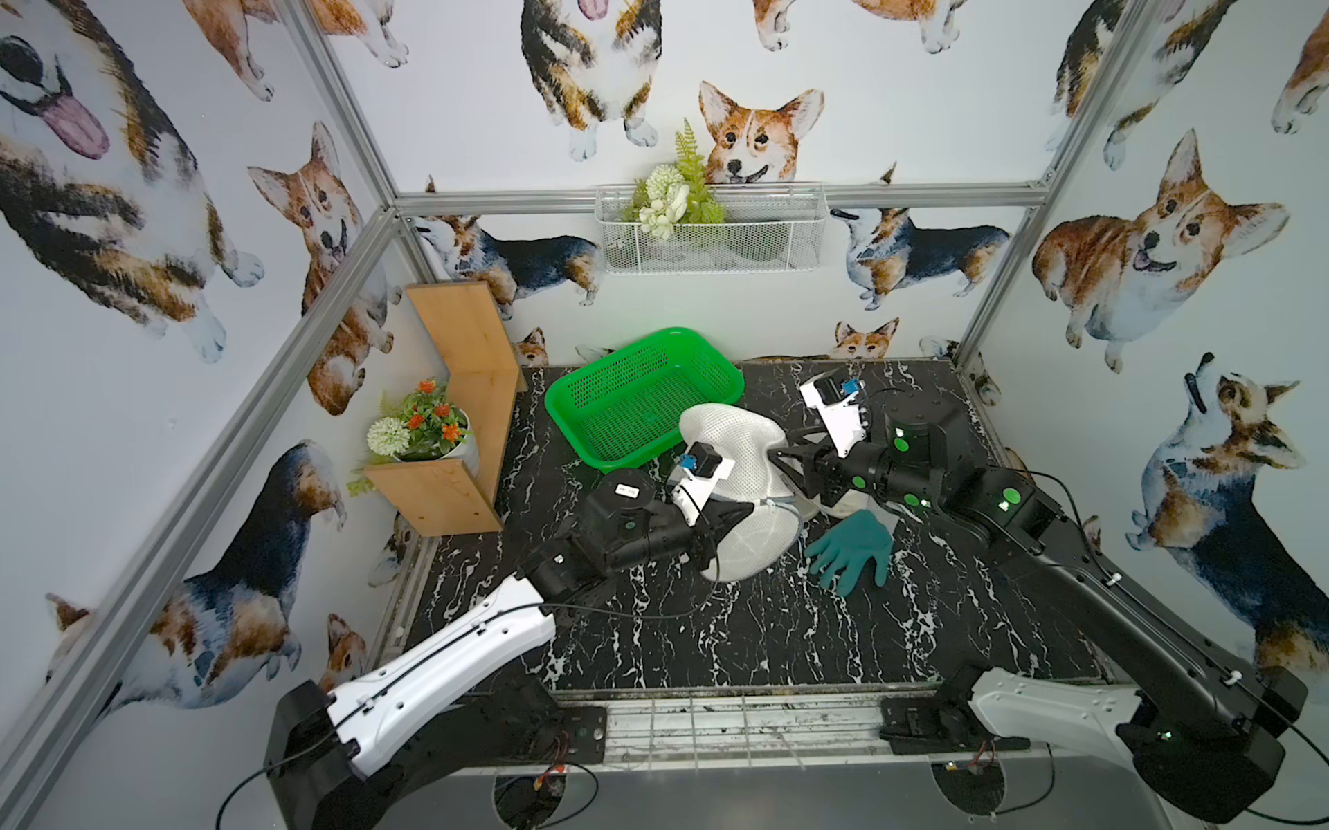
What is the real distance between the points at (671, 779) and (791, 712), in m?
0.20
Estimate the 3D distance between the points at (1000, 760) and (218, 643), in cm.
101.7
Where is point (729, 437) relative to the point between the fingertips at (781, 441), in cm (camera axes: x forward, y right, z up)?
-1.1, -6.7, 0.6
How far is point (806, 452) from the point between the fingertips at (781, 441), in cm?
9.0
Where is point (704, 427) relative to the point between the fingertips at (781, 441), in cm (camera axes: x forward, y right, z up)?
-1.1, -9.9, 1.9
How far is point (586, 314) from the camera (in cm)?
116.1
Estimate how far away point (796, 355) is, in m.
1.29
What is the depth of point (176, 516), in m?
0.53
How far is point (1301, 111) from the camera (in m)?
0.58
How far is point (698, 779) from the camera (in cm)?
73.6
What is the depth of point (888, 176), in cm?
94.7
